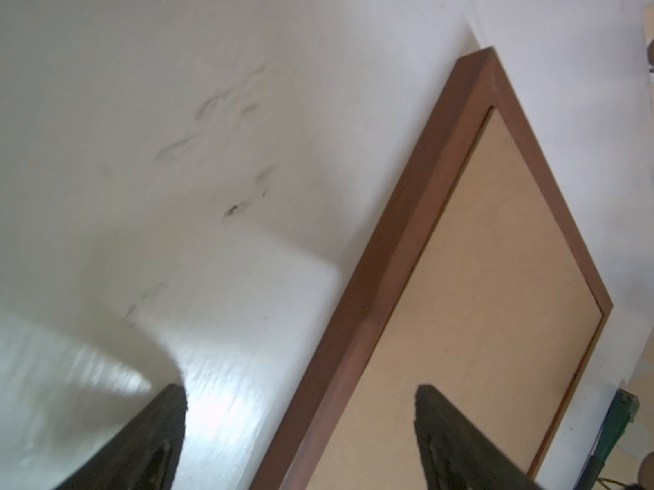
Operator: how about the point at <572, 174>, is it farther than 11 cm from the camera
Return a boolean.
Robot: True
